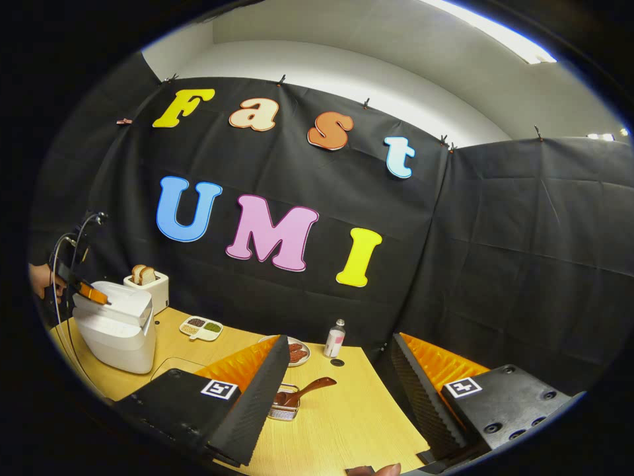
<question>Find the depth of pixel (190,272).</question>
<answer>about 853 millimeters</answer>
<question>How far would I have to move to get from pixel (498,225) to pixel (190,272) in a straight line?</question>
<answer>about 1438 millimeters</answer>
<question>Does pixel (385,391) appear closer to the camera than pixel (478,149) in this picture?</question>
<answer>yes</answer>
<question>Is the distance from the camera to pixel (409,263) smaller than the distance from the camera to pixel (188,299)?</question>
<answer>no</answer>
<question>What's the z-distance of pixel (424,268) from the camera?</question>
<answer>about 987 millimeters</answer>
